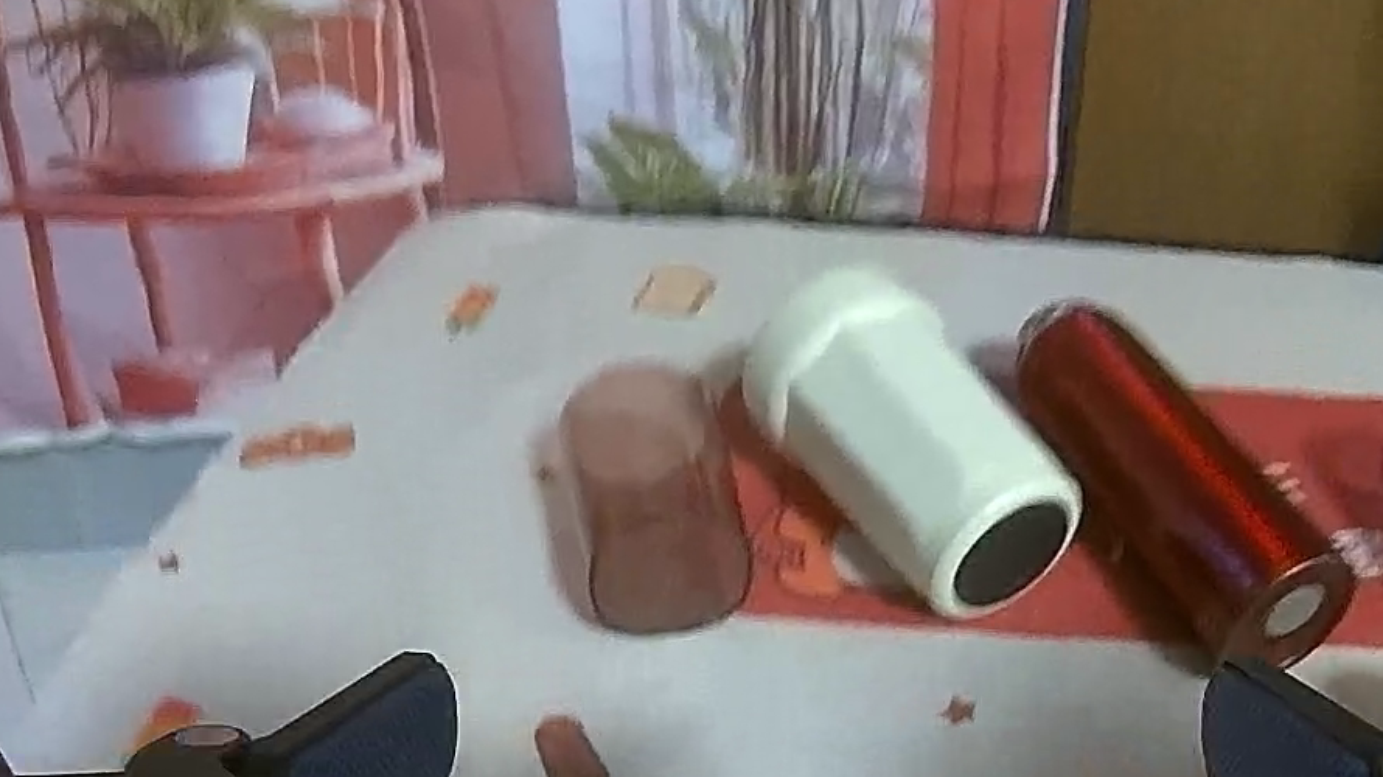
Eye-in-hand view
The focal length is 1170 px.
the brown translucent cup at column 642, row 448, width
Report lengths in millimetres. roughly 61 mm
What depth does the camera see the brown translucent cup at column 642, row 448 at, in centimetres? roughly 44.4 cm
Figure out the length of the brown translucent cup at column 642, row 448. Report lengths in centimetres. roughly 11.2 cm
